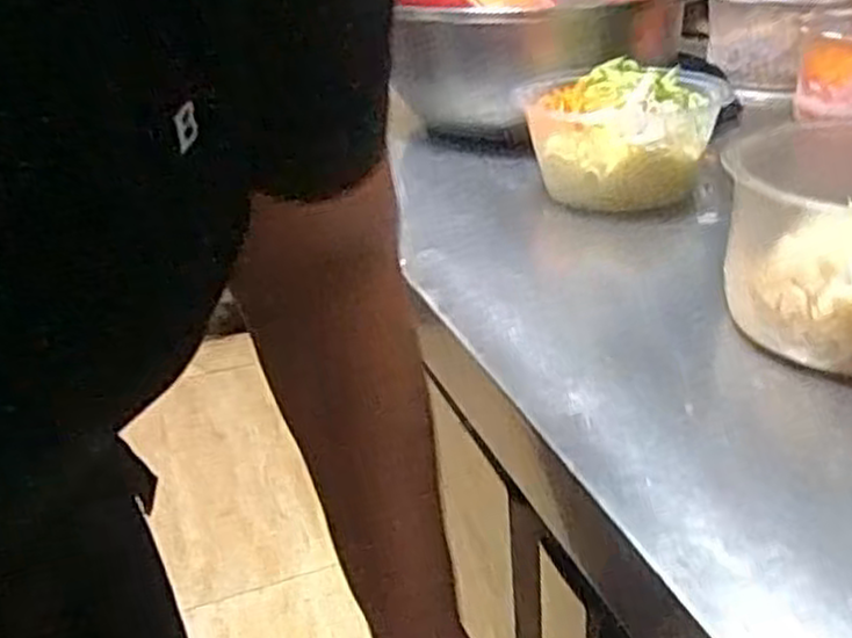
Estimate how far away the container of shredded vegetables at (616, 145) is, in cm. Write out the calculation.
Endpoints: (525, 103), (730, 103)
Physical size: about 15.8 cm
Size in the image = 730 - 525 = 205 px
Focal length: about 860 px
Depth = focal length * physical size / size in the image = 860 * 15.8 / 205 = 66.3 cm
